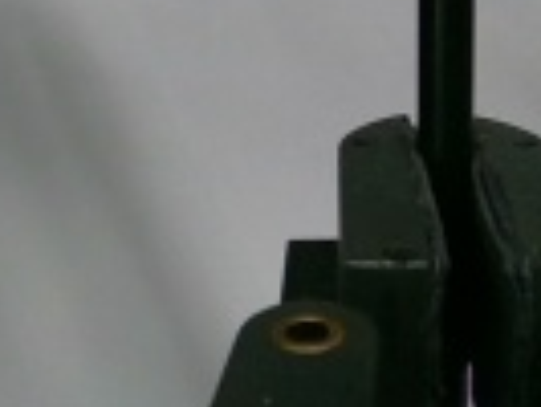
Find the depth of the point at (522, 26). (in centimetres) Close to 24.9 cm.
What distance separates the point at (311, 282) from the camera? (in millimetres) About 86 mm from the camera.
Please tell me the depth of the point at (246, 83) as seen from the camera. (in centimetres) The depth is 24.0 cm.
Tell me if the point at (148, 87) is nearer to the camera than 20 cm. No.
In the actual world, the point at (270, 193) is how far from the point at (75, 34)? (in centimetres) Roughly 8.2 cm.
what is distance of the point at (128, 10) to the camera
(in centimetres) About 26.1 cm from the camera.
